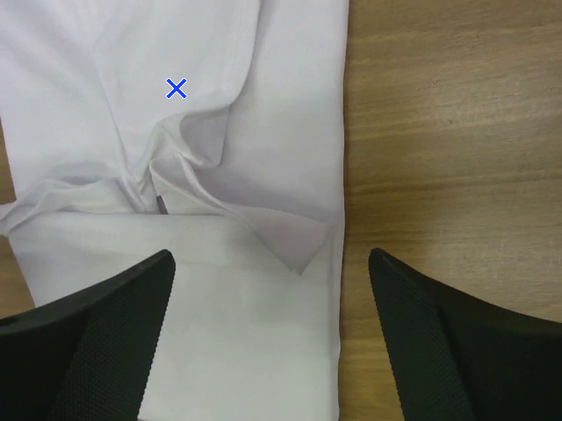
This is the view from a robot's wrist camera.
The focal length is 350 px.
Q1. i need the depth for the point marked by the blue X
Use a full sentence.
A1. The photo places the point marked by the blue X at a depth of 197 mm.

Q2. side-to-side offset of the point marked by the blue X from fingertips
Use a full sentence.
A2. Taken left-right from the claw, the point marked by the blue X is located 55 mm left.

